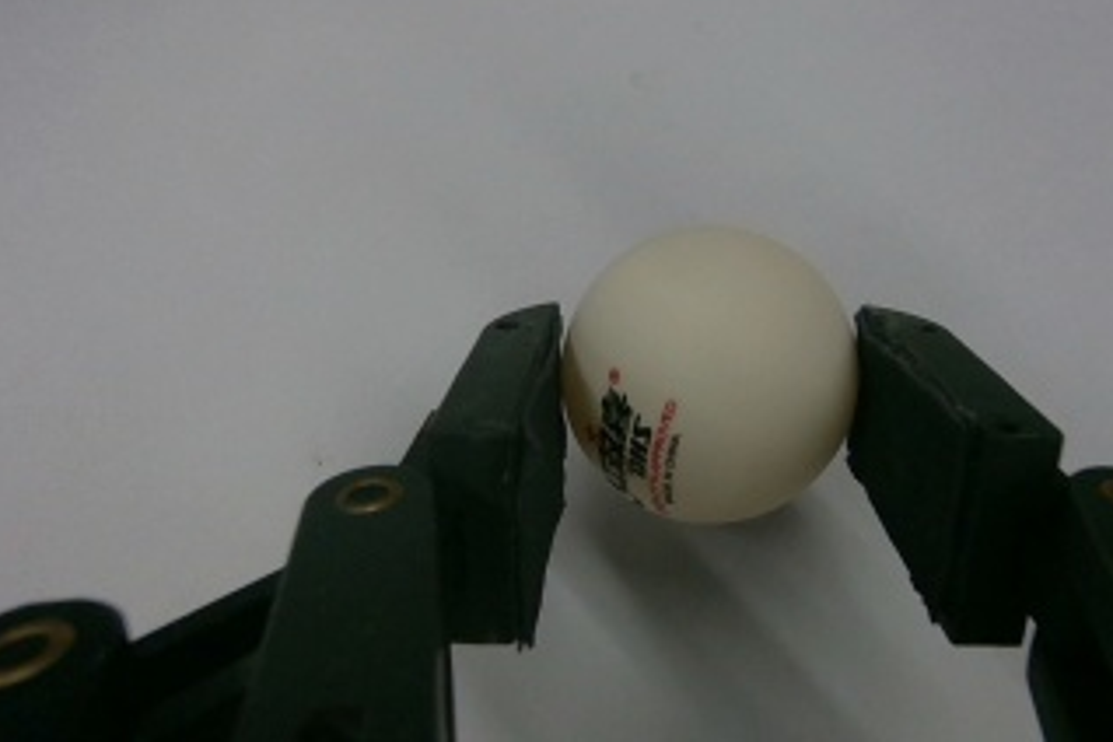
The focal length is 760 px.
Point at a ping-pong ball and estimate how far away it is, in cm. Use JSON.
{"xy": [712, 365], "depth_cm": 8.0}
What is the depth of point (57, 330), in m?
0.126
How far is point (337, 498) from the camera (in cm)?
6.7
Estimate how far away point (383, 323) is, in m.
0.131
